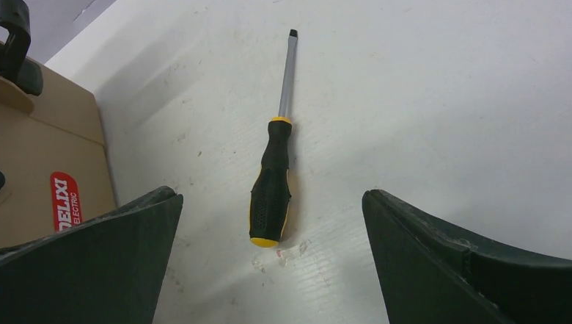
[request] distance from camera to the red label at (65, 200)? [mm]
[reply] Approximately 276mm.
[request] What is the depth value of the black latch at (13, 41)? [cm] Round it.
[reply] Approximately 26cm.
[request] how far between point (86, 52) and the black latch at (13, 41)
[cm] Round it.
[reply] Approximately 27cm.
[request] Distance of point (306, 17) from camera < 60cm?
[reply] Yes.
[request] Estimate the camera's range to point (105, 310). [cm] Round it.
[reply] Approximately 9cm.
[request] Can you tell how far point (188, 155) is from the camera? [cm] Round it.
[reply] Approximately 32cm.
